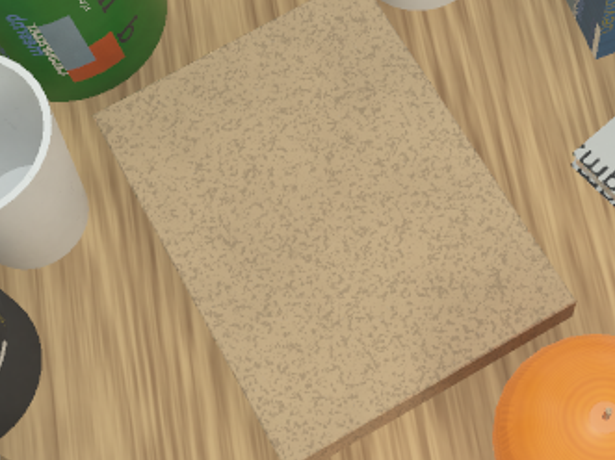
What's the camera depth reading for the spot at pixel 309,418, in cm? Its depth is about 47 cm.
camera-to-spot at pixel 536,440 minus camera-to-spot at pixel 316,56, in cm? -12 cm, approximately.
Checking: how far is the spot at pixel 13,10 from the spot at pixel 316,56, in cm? About 13 cm apart.
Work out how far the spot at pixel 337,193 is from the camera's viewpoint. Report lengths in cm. Its depth is about 50 cm.
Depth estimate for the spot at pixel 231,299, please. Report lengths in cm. The camera is 49 cm from the spot at pixel 231,299.
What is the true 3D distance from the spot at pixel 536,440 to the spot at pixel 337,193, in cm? It's about 14 cm.
